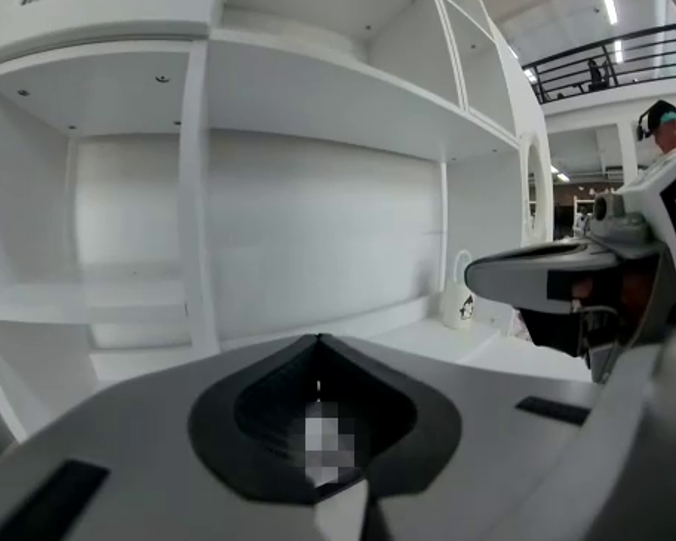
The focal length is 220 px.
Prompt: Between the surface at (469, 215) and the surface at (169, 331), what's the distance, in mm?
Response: about 831 mm

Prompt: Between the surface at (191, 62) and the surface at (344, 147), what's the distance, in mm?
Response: about 408 mm

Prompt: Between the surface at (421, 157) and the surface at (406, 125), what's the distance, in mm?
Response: about 267 mm

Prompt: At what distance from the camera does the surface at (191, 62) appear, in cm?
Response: about 11.6 cm

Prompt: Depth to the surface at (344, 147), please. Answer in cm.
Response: about 47.9 cm

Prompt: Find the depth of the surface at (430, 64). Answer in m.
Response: about 0.310 m

